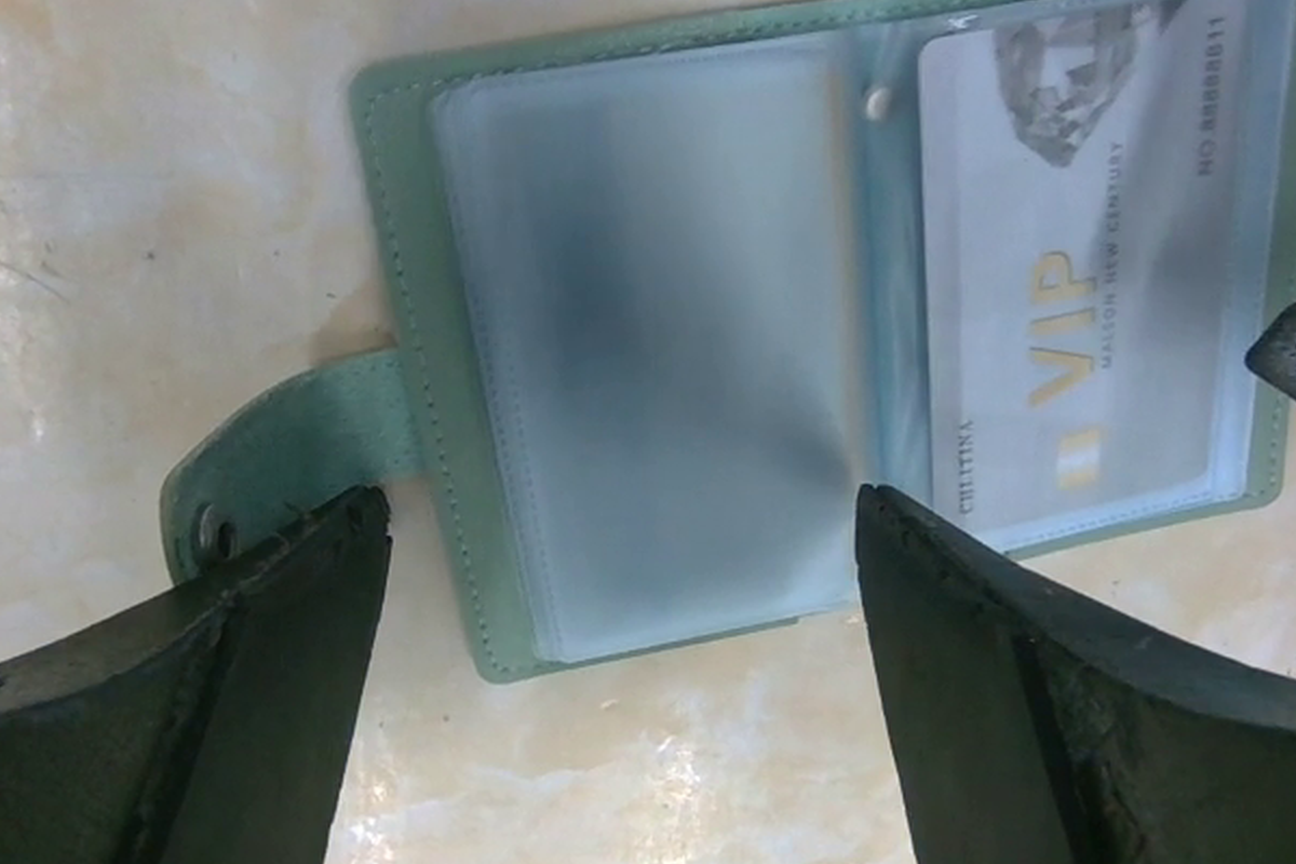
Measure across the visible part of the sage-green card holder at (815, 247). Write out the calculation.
Physical size ≈ 10.7 cm
Edge pixels: (722, 14), (809, 612)
Size in pixels = sqrt((809 - 722)^2 + (612 - 14)^2) = 604 px
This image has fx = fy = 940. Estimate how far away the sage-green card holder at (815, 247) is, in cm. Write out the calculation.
Distance from the camera = focal length * physical size / size in pixels = 940 * 10.7 / 604 = 16.7 cm
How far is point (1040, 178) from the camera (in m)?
0.148
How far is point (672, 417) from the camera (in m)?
0.158
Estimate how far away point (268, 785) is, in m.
0.099
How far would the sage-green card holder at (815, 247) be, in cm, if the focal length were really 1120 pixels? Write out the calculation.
Distance from the camera = focal length * physical size / size in pixels = 1120 * 10.7 / 604 = 19.8 cm
